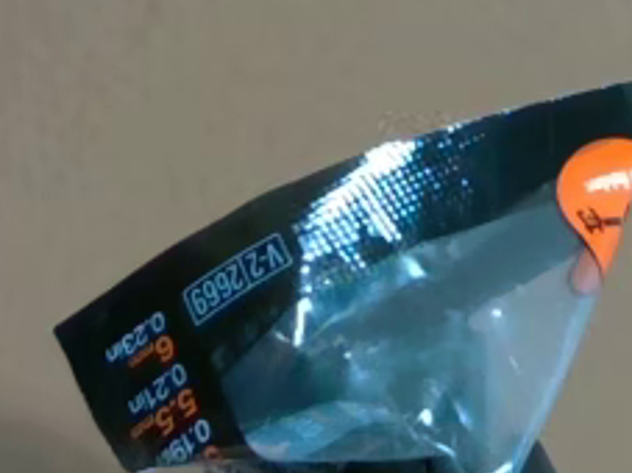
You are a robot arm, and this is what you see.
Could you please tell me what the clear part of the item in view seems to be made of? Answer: It seems to be made of thin, shiny transparent plastic.
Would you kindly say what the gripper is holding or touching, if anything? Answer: I can't clearly make out a gripper in this view, so I can't say that it is holding or touching anything.
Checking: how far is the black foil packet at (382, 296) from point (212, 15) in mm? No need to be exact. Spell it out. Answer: one hundred fifty-four millimetres
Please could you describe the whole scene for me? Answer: A packet with a black printed border and a clear window is seen close up against a plain brownish-grey background. Its border carries white and orange lettering that appears upside down, and there is an orange teardrop-shaped label on the right. Light reflects brightly off its glossy, textured surface.
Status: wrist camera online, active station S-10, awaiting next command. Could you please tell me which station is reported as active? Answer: The active station is S-10.
